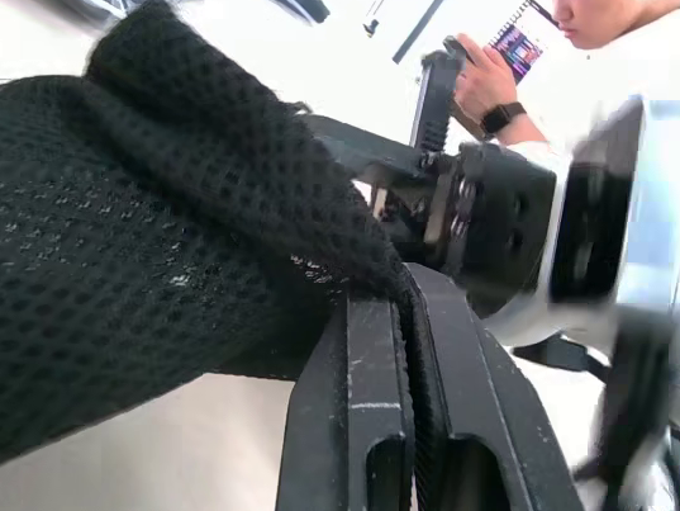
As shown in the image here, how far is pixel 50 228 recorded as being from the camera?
0.265 feet

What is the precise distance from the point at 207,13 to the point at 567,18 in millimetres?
666

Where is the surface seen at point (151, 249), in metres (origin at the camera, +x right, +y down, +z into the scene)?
(-0.032, -0.001, 0.085)

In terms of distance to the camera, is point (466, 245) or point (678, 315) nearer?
point (678, 315)

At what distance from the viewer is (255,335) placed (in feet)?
0.286

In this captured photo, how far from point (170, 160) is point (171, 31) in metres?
0.022

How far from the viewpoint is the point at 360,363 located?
0.066 m

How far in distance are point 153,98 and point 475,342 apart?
0.068 meters

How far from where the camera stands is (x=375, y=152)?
131 millimetres

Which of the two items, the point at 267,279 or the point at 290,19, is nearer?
the point at 267,279

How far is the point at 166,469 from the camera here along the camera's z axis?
13.9 cm

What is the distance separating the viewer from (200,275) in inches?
3.34

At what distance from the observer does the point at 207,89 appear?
8.3 cm

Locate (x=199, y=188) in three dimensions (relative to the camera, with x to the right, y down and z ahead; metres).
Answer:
(-0.023, -0.011, 0.083)

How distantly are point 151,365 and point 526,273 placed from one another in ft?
0.285

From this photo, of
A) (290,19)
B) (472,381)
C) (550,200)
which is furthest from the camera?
(290,19)

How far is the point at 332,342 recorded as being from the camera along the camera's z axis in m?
0.070
